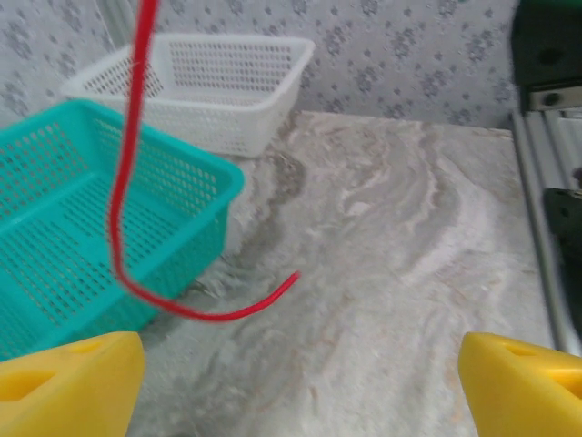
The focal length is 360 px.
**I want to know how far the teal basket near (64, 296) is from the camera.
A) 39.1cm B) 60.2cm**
A

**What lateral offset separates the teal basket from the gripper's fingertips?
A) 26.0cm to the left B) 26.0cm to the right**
A

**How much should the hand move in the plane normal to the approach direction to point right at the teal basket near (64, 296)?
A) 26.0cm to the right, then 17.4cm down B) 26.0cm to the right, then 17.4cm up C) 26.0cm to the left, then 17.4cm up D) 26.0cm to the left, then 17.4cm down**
D

